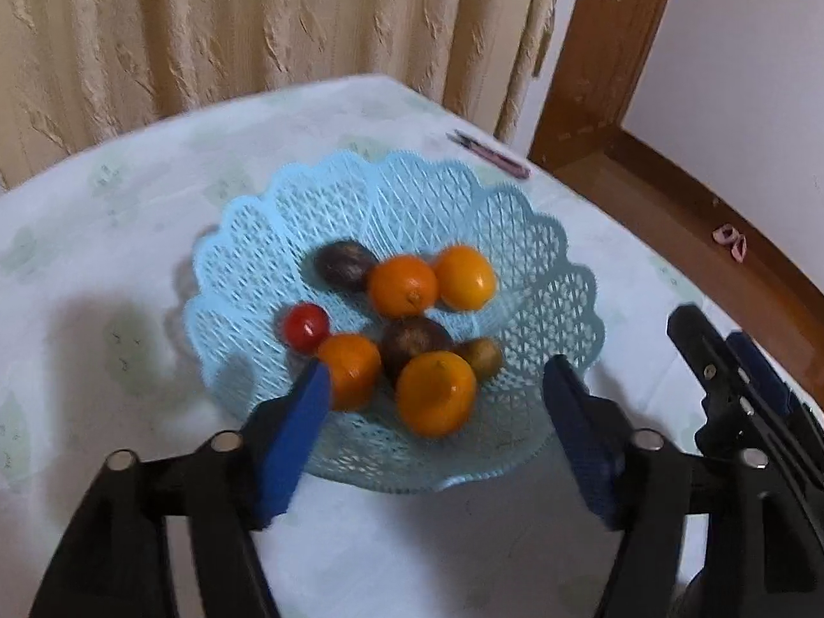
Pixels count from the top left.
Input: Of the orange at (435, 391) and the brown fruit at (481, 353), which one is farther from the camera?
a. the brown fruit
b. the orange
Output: a.
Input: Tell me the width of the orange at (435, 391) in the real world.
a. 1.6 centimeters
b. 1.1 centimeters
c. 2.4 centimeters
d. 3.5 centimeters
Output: d.
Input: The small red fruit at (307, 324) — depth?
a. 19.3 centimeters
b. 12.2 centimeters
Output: a.
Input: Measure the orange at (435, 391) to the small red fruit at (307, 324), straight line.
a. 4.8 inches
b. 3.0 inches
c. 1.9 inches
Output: b.
